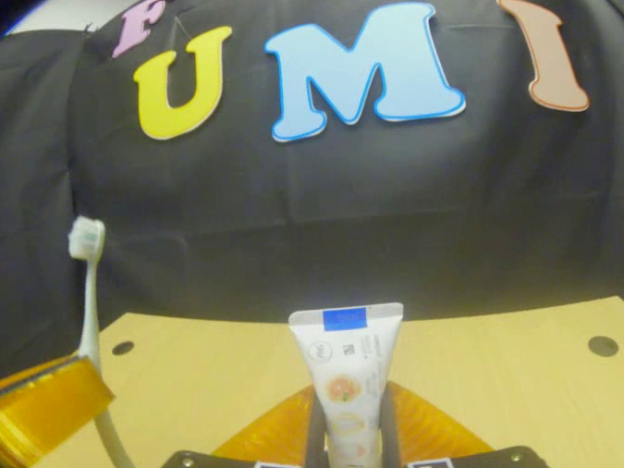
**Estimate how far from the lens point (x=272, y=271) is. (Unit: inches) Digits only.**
22.9

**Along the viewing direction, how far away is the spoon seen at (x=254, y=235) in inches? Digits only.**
Not in view

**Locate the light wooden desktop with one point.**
(x=543, y=392)

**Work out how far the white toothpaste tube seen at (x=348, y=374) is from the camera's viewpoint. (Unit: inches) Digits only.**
4.4

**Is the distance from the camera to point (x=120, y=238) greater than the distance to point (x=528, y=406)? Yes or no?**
Yes

